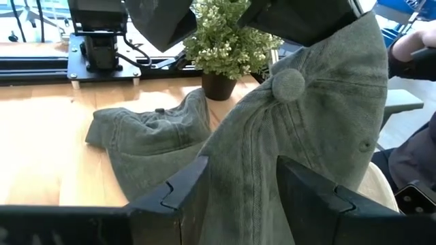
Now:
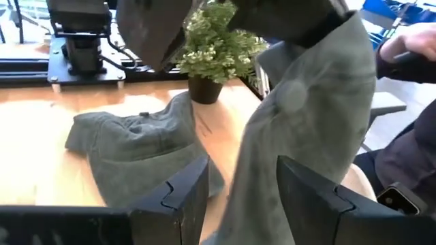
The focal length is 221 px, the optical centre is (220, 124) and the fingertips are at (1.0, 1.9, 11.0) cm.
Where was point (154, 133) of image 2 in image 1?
[172, 128]
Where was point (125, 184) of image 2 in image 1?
[143, 177]
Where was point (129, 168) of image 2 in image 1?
[147, 162]
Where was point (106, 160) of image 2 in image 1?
[125, 154]
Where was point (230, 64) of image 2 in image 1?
[245, 61]
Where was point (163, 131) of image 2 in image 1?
[180, 126]
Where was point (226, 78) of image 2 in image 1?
[241, 74]
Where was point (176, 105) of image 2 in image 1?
[192, 101]
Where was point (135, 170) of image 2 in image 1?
[153, 164]
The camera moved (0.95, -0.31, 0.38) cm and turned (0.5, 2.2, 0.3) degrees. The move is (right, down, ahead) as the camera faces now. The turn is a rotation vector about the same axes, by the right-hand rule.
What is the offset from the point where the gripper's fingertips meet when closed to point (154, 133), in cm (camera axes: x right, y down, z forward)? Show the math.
Same point in image 1: (172, 128)
Lens distortion: small
With the camera's turn undone = (172, 128) rotated by (-0.5, -2.2, -0.3) degrees = (163, 130)
Parallax in x = 163 - 154 = 9 px, too small to triangulate
Depth by eye ≈ 28.6 cm
Right of the camera = (x - centre x) · depth / focal length = (154 - 220) · 28.6 / 221 = -8.5 cm
Down from the camera = (y - centre y) · depth / focal length = (133 - 124) · 28.6 / 221 = 1.2 cm
From the fingertips = (right, down, depth) - fingertips = (-8.5, 1.2, 28.6) - (1.0, 1.9, 11.0) = (-9.5, -0.7, 17.6) cm
If I closed now, would that point be between the fingertips? no
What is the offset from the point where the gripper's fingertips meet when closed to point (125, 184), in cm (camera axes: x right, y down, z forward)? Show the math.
Same point in image 1: (143, 177)
Lens distortion: small
With the camera's turn undone = (143, 177) rotated by (-0.5, -2.2, -0.3) degrees = (133, 180)
Parallax in x = 133 - 125 = 8 px, too small to triangulate
Depth by eye ≈ 26.1 cm
Right of the camera = (x - centre x) · depth / focal length = (125 - 220) · 26.1 / 221 = -11.2 cm
Down from the camera = (y - centre y) · depth / focal length = (184 - 124) · 26.1 / 221 = 7.1 cm
From the fingertips = (right, down, depth) - fingertips = (-11.2, 7.1, 26.1) - (1.0, 1.9, 11.0) = (-12.2, 5.2, 15.1) cm
If I closed now, would that point be between the fingertips? no
